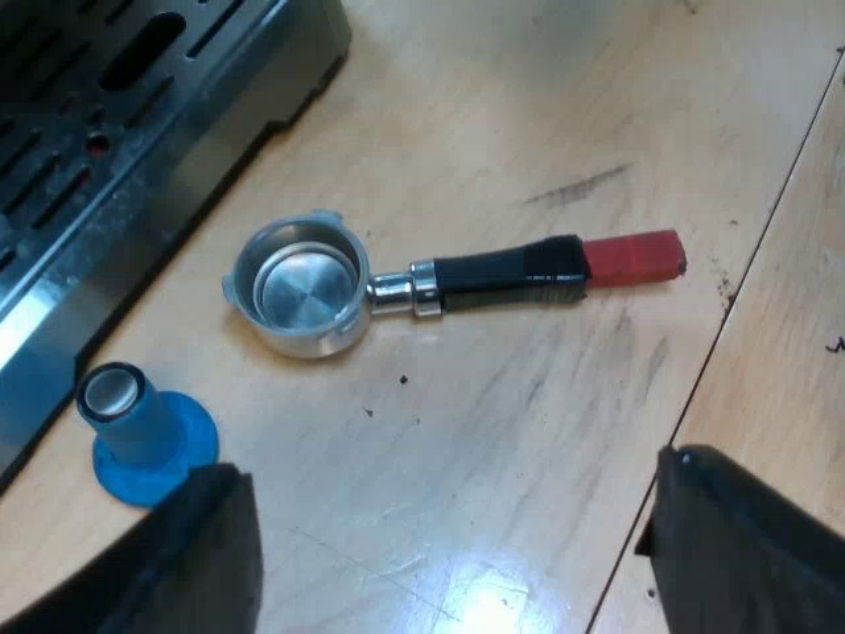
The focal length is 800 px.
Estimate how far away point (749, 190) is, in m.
0.43
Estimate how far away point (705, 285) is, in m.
0.40
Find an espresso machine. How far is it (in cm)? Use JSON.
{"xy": [118, 132], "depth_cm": 35.7}
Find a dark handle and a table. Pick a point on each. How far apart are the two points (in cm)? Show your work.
Dark handle: at (508, 274), depth ≈ 37.1 cm
Table: at (527, 436), depth ≈ 35.9 cm
Gap in the image plane ≈ 7.4 cm
Depth gap = 37.1 - 35.9 = 1.2 cm
Straight-line distance = √(gap in the image plane² + depth gap²) = √(7.4² + 1.2²) = 7.5 cm
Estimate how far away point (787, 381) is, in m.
0.38
